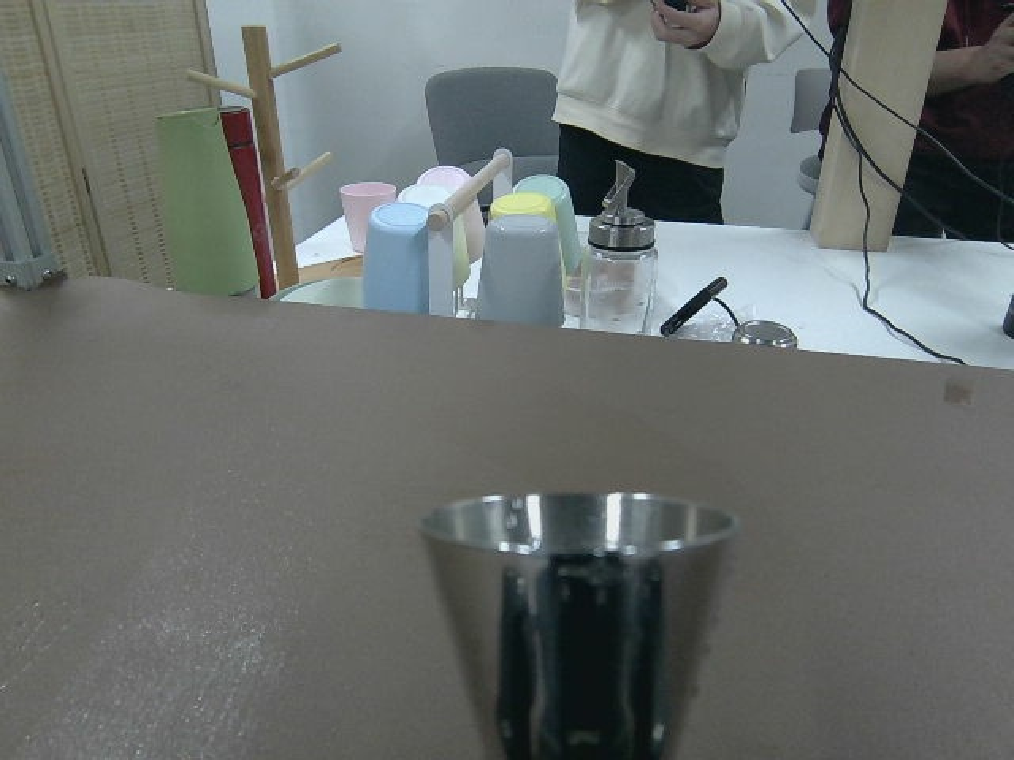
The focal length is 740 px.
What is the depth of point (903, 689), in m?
0.299
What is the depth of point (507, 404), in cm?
49.3
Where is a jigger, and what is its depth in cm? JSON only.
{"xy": [579, 594], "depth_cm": 19.3}
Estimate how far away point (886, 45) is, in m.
0.917
